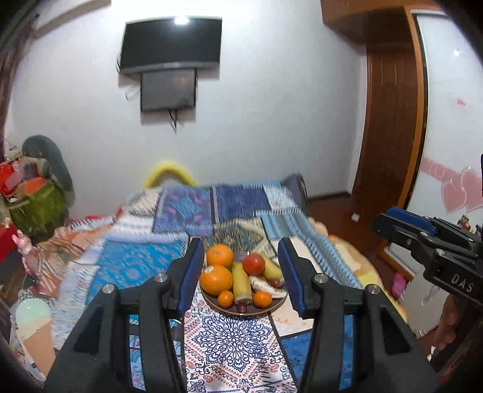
Question: Is the breadth of the red tomato smaller than 8.5 cm? Answer yes or no.
Answer: yes

Question: Camera distance of the wooden door? [centimeters]
Answer: 141.1 cm

Question: Find the distance between the bed cover and the camera. [centimeters]
Answer: 25.3 cm

Question: Give me the depth of the television. [centimeters]
Answer: 88.2 cm

